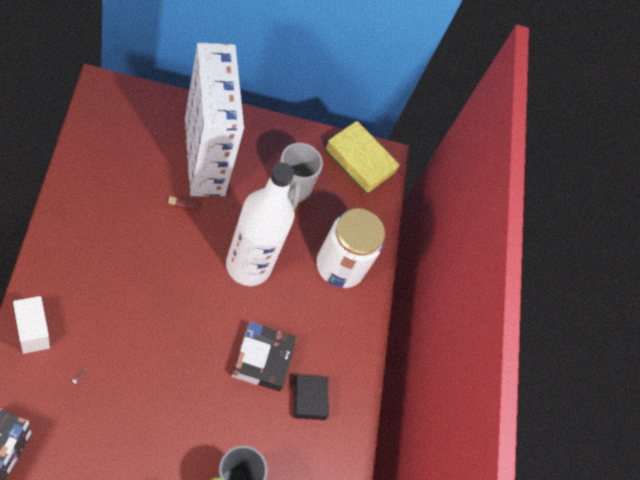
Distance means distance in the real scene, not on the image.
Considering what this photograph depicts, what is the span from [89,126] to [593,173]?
1938mm

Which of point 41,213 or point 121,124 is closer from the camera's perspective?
point 41,213

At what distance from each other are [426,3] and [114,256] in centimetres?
69.7

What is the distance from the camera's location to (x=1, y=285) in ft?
7.614

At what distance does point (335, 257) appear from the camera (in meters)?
1.407

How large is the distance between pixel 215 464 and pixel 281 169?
0.452 metres

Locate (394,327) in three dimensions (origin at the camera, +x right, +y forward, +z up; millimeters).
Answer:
(141, 1673, -165)

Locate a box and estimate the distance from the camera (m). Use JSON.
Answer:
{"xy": [213, 119], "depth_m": 1.322}

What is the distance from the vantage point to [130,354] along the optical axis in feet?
4.439

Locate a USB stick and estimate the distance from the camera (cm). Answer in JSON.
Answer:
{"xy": [184, 203], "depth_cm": 147.8}

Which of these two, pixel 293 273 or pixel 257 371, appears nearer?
pixel 257 371

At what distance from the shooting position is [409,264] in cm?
167.1

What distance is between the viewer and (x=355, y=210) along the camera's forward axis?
1401mm

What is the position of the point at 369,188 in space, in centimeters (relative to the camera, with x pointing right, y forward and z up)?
(8.7, 156.2, 9.1)

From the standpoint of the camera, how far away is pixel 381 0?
5.158 ft

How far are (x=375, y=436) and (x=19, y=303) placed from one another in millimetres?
575

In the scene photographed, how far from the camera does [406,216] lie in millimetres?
1787

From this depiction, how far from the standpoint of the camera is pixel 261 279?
1.440 metres
